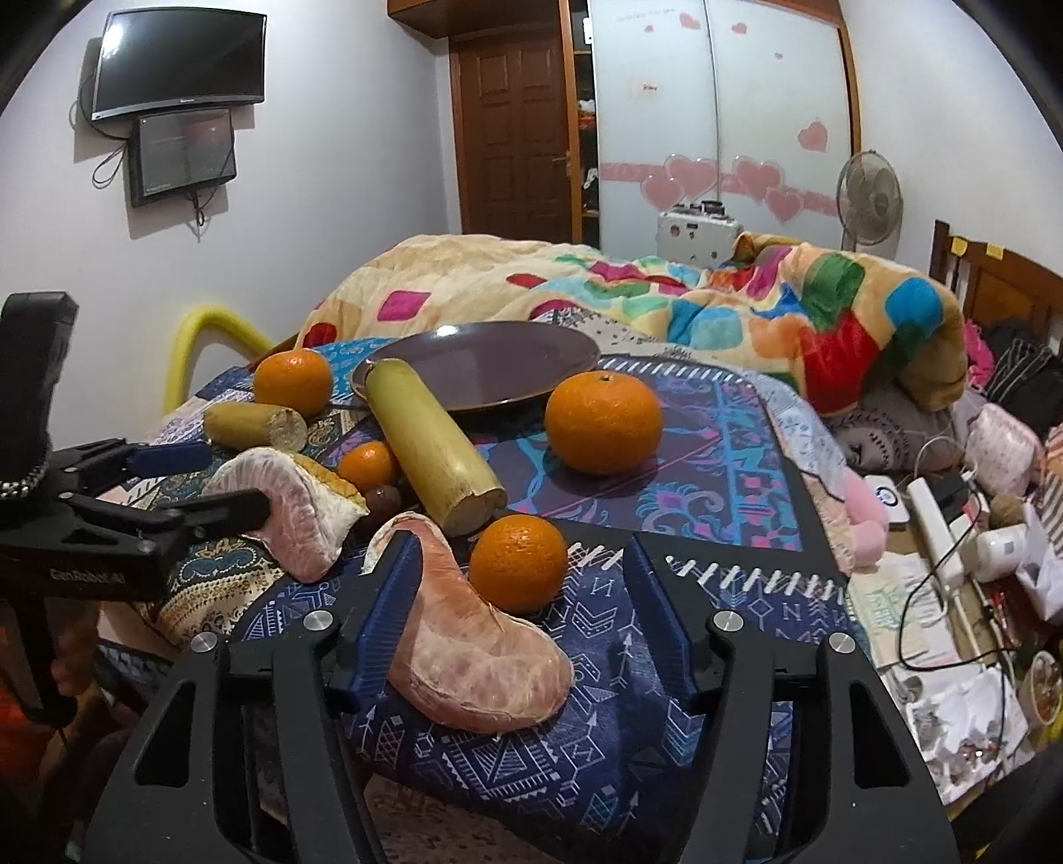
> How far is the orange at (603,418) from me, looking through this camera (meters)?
0.193m.
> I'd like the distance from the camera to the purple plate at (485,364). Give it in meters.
0.341m.
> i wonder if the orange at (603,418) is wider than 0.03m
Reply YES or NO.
YES
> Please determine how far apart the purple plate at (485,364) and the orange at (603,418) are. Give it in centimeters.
Roughly 17.1cm.
